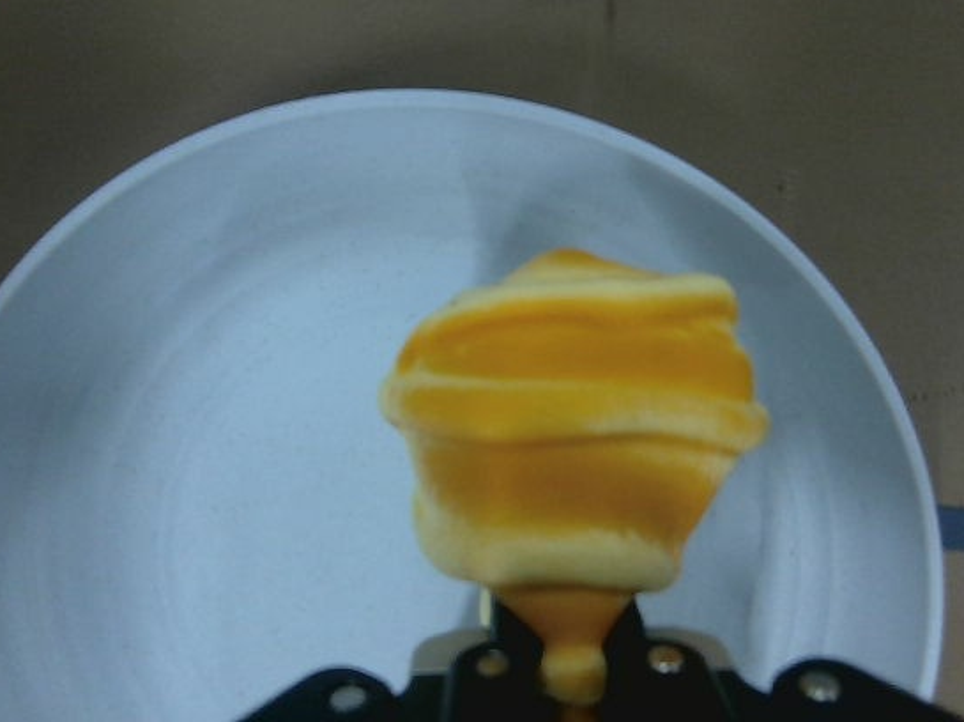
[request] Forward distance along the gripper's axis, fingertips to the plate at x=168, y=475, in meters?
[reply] 0.015 m
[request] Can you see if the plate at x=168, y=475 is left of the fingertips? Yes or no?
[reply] yes
